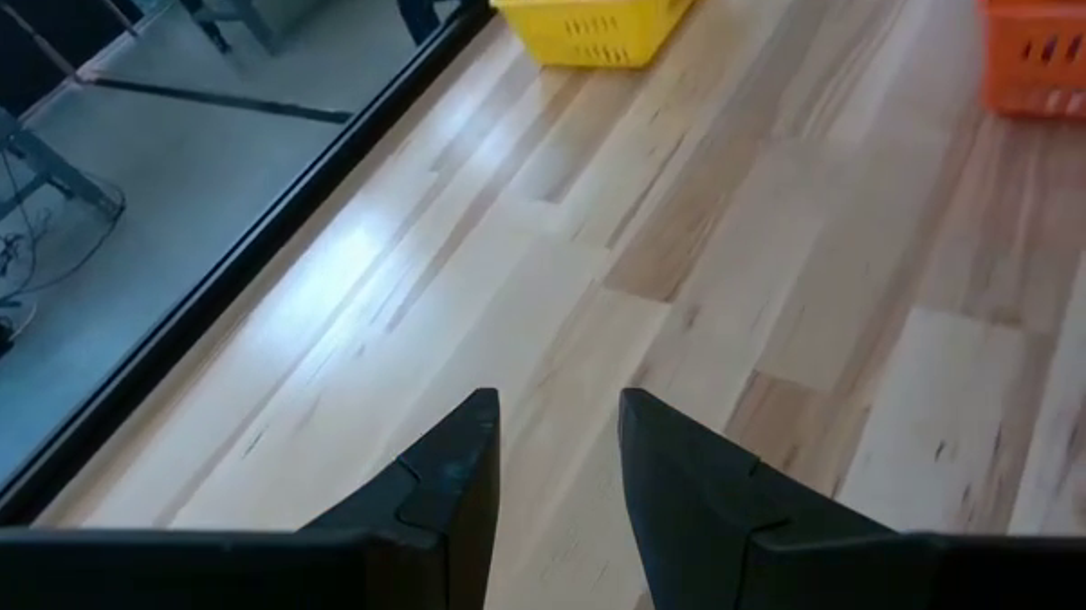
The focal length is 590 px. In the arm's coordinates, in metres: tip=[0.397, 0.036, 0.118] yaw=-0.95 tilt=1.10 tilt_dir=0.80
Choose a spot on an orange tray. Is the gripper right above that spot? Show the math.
Orange tray: pixel (1047, 74)
Spot straight below the gripper: (667, 601)
Offset right in the image: about 0.189 m
Offset up in the image: about 0.172 m
Image right, in the arm's axes = (cos(yaw), sin(yaw)) = (cos(-0.95), sin(-0.95)) = (0.582, -0.813)
Image up, in the arm's axes = (-sin(yaw), cos(yaw)) = (0.813, 0.582)
Move = offset right * image right + offset up * image up = 0.189 * (0.582, -0.813) + 0.172 * (0.813, 0.582) = (0.250, -0.054) m
Goal = tip + move = (0.397, 0.036) + (0.250, -0.054) = (0.647, -0.018) m
Distance to move = sqrt(0.250^2 + (-0.054)^2) = 0.256 m
Lined up (within 0.02 m)? 0.256 >= 0.02, so no
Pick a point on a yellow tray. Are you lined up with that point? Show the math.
Yellow tray: pixel (578, 31)
Spot straight below the gripper: (667, 601)
Offset right in the image: about 0.007 m, ignoring height (the point only appears left of the landing spot because of the viewpoint)
Offset up in the image: about 0.329 m
Image right, in the arm's axes = (cos(yaw), sin(yaw)) = (cos(-0.95), sin(-0.95)) = (0.582, -0.813)
Image up, in the arm's axes = (-sin(yaw), cos(yaw)) = (0.813, 0.582)
Move = offset right * image right + offset up * image up = 0.007 * (0.582, -0.813) + 0.329 * (0.813, 0.582) = (0.272, 0.186) m
Goal = tip + move = (0.397, 0.036) + (0.272, 0.186) = (0.669, 0.222) m
Distance to move = sqrt(0.272^2 + 0.186^2) = 0.330 m
Lined up (within 0.02 m)? 0.330 >= 0.02, so no
